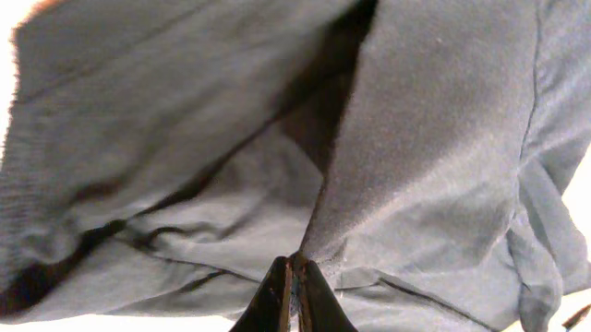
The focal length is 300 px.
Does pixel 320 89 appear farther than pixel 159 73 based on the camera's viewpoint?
Yes

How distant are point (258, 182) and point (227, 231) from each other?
0.109 feet

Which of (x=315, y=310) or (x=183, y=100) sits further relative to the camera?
(x=183, y=100)

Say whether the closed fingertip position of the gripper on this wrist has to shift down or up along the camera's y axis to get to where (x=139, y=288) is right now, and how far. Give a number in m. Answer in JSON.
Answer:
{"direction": "down", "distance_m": 0.026}

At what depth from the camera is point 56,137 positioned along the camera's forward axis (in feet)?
0.385

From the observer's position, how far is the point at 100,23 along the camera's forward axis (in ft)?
0.336

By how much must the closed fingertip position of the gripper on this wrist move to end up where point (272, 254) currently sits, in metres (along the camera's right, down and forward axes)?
(-0.014, 0.022, 0.095)

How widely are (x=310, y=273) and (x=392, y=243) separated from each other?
0.481 ft

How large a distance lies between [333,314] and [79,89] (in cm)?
11.8

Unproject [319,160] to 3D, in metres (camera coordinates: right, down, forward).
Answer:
(0.013, -0.004, 0.162)

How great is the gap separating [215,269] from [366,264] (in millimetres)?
103

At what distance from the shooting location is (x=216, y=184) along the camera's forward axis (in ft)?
0.485

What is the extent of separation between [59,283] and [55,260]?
10mm

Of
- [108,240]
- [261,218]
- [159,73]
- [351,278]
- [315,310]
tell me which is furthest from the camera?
[351,278]

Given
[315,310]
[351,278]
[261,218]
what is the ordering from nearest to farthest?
[315,310] < [261,218] < [351,278]

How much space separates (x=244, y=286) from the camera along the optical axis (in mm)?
192

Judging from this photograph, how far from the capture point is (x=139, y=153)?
0.131m

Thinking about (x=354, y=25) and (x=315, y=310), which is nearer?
(x=315, y=310)

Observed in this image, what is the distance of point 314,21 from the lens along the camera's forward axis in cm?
12.8

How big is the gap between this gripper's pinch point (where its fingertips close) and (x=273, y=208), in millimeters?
71

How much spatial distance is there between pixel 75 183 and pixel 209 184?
2.21 inches

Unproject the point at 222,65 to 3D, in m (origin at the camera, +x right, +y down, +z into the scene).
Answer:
(-0.031, -0.042, 0.123)

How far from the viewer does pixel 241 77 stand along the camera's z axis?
0.130m

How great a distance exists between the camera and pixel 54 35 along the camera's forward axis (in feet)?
0.329

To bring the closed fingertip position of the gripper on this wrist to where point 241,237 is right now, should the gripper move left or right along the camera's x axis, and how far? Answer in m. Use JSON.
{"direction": "left", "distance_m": 0.030}

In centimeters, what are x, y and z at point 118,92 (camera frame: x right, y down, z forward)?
(-6.9, -2.9, 11.6)

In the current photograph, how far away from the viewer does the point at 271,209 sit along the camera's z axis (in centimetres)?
16.4
